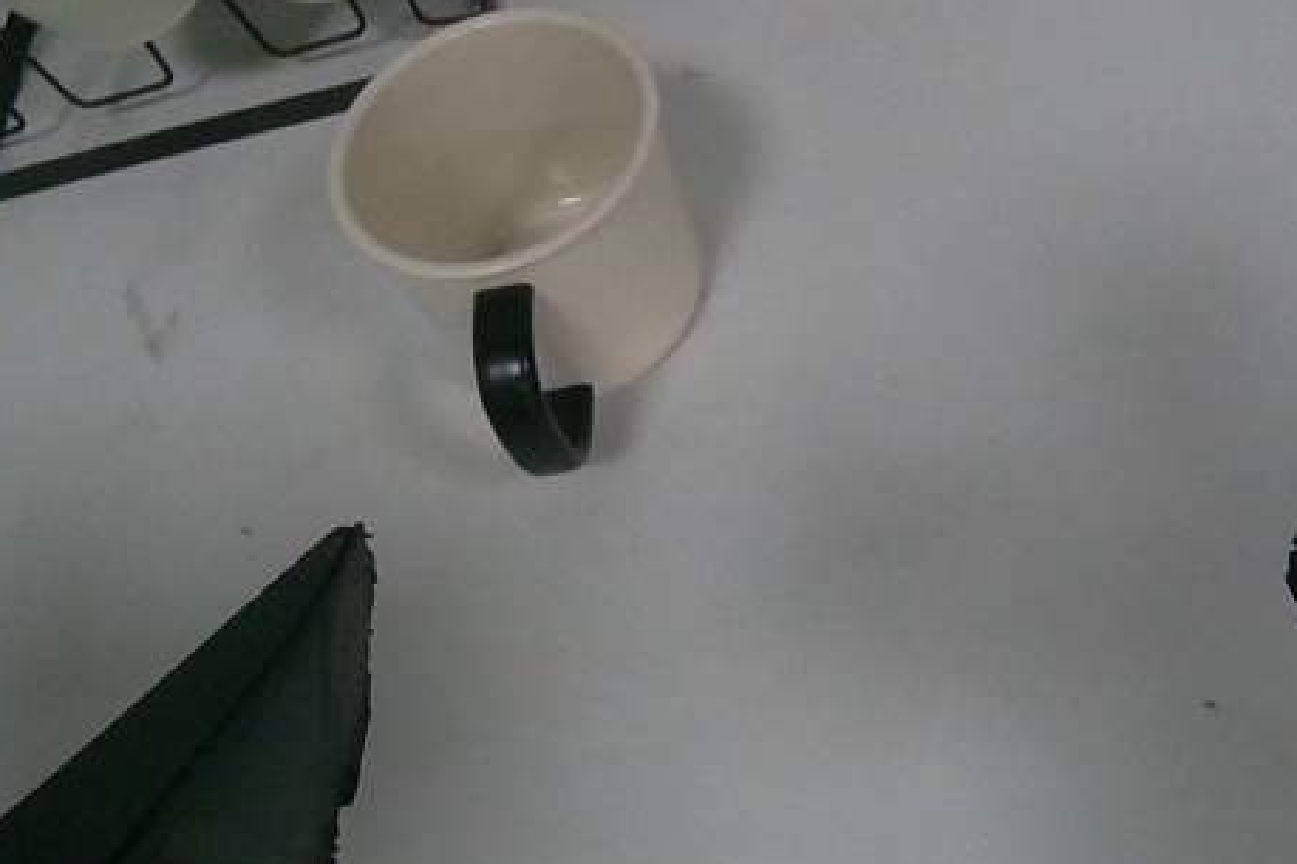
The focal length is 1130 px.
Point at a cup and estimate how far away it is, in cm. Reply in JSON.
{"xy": [528, 194], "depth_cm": 40.0}
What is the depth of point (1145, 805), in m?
0.269
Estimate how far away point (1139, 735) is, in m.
0.277
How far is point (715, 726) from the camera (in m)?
0.298
